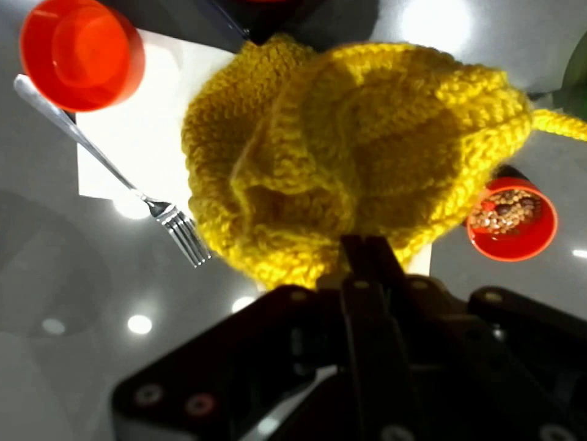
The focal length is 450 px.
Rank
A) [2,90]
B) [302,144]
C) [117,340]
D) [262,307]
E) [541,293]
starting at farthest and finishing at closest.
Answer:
1. [117,340]
2. [541,293]
3. [2,90]
4. [302,144]
5. [262,307]

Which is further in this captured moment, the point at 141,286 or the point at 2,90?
the point at 141,286

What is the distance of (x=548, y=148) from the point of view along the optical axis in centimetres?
35.3

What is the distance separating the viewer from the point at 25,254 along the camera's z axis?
0.437m

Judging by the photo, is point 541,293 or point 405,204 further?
point 541,293

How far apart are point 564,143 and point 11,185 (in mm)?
463

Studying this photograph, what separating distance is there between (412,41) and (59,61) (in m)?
0.248

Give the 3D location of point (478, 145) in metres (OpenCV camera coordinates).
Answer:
(0.066, -0.027, 0.162)

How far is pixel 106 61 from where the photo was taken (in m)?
0.319

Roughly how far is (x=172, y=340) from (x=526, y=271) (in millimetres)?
360

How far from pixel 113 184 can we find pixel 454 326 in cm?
34.8

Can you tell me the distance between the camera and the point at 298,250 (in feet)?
0.535

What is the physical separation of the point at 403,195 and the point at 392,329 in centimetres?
8.2

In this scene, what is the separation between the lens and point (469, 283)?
16.85 inches

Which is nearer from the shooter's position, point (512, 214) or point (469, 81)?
point (469, 81)

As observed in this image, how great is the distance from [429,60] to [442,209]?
0.058 meters

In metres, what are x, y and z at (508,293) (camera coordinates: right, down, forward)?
(0.058, 0.020, 0.122)

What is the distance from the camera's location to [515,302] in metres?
0.118

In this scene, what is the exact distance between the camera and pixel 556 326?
0.109m

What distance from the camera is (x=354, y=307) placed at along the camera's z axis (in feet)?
0.379

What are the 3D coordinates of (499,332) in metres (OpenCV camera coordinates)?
(0.052, 0.028, 0.113)

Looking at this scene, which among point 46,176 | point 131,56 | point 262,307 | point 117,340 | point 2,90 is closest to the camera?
point 262,307

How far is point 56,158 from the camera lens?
379 millimetres
